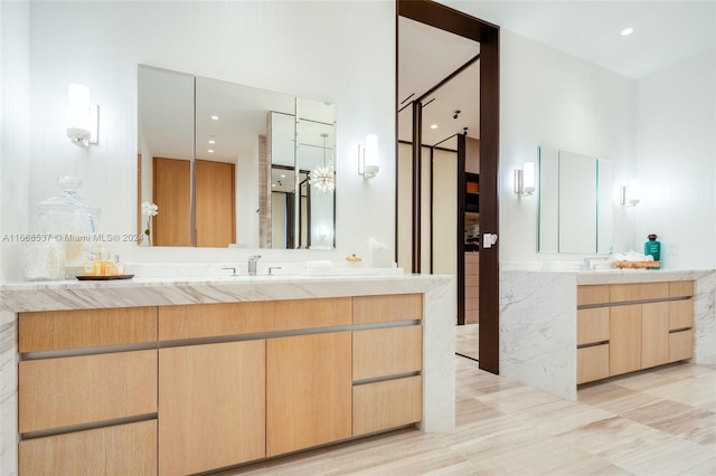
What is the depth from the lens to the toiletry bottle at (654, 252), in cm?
382.4
